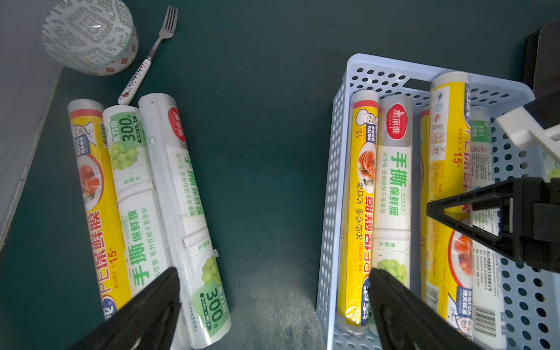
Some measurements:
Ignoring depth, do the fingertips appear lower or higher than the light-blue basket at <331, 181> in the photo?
lower
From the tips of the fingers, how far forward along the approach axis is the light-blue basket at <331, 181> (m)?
approximately 0.173 meters
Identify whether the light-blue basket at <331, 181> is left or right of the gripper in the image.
right
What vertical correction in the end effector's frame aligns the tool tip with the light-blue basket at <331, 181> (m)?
down by 0.046 meters
